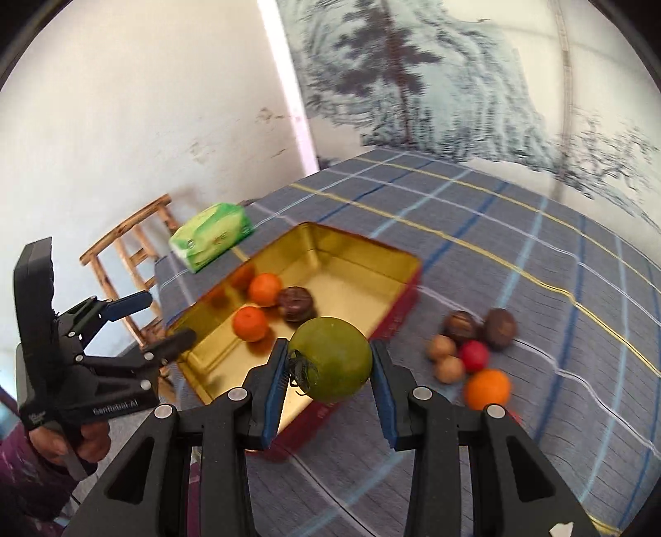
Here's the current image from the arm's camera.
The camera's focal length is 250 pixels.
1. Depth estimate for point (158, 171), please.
75.9 cm
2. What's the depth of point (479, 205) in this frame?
38.0 cm
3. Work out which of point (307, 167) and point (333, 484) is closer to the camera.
Point (333, 484)
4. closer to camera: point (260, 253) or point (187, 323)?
Point (187, 323)
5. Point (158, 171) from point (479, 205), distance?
104.4 cm
